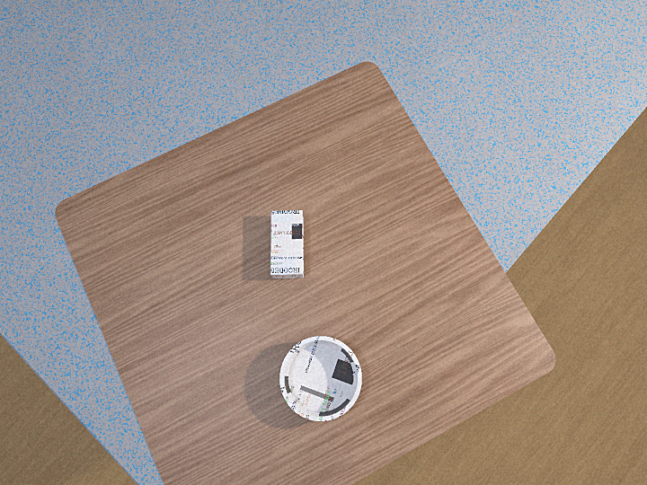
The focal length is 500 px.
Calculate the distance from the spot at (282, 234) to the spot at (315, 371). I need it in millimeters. approximately 119 mm
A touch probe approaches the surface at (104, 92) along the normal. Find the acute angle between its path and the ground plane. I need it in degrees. approximately 90 degrees
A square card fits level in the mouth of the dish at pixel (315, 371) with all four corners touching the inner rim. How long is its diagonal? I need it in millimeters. approximately 59 mm
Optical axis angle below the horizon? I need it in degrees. approximately 76 degrees
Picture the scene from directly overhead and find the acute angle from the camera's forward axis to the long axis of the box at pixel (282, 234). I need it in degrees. approximately 1 degree
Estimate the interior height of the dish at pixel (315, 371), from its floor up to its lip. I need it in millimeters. approximately 19 mm
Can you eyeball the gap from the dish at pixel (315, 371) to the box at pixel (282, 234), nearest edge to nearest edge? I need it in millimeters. approximately 53 mm
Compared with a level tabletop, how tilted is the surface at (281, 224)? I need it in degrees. approximately 0 degrees
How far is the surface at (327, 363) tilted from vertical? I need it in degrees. approximately 90 degrees
